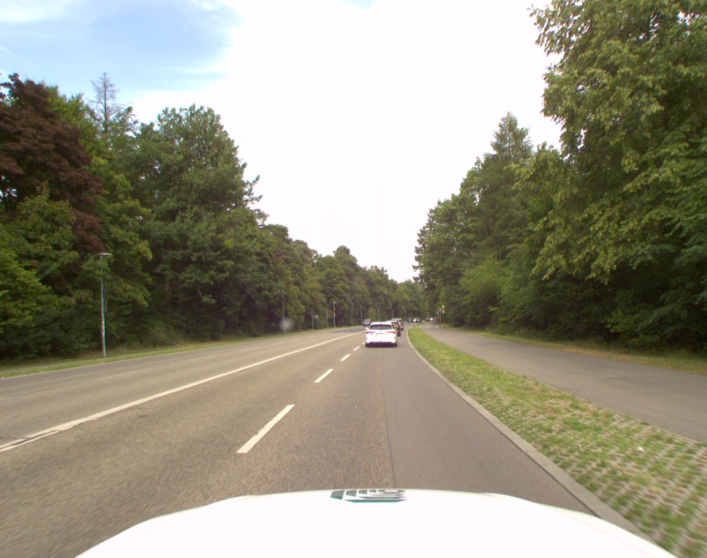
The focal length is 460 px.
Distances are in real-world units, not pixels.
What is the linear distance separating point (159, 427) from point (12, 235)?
18913mm

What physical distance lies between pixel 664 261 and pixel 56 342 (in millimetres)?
26951

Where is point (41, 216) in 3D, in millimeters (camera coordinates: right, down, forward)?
(-14380, -2756, 21601)

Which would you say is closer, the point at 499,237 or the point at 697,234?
the point at 697,234

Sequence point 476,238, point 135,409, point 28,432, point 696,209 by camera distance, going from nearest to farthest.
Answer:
point 28,432
point 135,409
point 696,209
point 476,238

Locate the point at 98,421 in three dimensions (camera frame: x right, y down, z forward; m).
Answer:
(-3.85, 2.15, 6.81)

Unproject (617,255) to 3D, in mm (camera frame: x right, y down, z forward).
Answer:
(8684, -713, 14897)

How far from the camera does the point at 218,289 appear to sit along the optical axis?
139ft

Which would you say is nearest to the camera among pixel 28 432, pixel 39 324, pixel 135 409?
pixel 28 432

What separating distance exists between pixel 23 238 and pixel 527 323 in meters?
31.0

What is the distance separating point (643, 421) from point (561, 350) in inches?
531

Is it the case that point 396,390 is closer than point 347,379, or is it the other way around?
point 396,390

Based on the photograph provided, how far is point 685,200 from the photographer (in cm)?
1352

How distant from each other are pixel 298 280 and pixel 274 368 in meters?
61.8

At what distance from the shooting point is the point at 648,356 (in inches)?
563

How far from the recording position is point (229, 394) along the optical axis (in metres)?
9.30

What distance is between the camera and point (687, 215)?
472 inches

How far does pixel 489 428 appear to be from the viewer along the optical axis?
20.1 ft

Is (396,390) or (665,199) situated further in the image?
(665,199)

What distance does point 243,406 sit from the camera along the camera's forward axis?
7892 millimetres

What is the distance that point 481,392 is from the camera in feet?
29.4

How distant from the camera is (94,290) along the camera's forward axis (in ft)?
80.5

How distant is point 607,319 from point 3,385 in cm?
1926
